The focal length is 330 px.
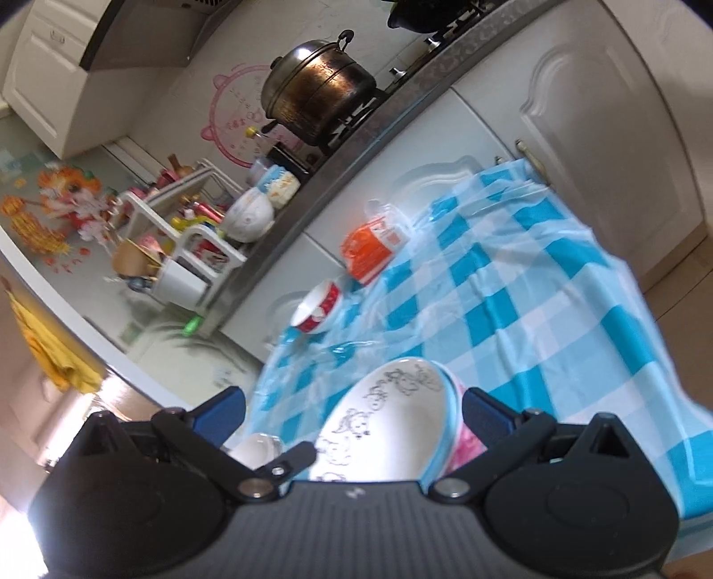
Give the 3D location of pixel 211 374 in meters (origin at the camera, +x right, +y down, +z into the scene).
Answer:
(-0.378, 0.167, 0.803)

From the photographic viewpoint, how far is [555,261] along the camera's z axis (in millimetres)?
238

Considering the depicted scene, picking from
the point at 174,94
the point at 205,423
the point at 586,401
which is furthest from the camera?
the point at 174,94

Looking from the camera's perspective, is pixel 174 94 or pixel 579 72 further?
pixel 174 94

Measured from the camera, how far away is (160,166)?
100.7 cm

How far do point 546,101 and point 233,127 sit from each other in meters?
0.94

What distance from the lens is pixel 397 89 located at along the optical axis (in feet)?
1.39

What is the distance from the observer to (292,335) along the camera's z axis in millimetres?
679

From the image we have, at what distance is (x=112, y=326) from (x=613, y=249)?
1153mm

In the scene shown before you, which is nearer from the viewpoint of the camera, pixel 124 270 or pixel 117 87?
pixel 124 270

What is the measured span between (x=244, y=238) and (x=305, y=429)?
418mm

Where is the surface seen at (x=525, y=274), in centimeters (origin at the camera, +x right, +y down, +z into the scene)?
(15.1, -3.2, 26.6)

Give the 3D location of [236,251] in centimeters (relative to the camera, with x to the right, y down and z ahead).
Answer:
(-24.6, -12.3, 65.1)

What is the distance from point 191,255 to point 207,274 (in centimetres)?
5.7

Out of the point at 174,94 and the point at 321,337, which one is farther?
the point at 174,94

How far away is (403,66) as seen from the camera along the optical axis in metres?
0.77

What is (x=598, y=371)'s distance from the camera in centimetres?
15.7

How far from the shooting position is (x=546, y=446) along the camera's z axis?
0.07 meters

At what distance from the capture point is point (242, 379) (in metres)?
0.86

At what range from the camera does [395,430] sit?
0.756ft

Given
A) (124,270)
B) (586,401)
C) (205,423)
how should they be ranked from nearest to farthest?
(205,423), (586,401), (124,270)

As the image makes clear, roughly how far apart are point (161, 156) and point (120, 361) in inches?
32.86

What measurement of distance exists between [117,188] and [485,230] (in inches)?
43.73
